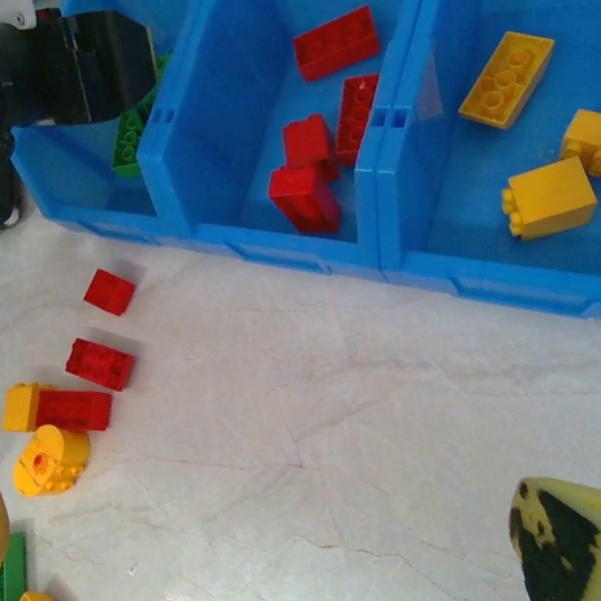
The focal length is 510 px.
**In a horizontally flipped copy of this photo, which side would the orange lego seen at column 51, row 462 be on compared with the yellow brick seen at column 496, row 100, right or left?**
right

**If a cloth were dragged sideways across the view toward the left, which would be the final one it met, the yellow brick seen at column 496, row 100 or the orange lego seen at column 51, row 462?**
the orange lego

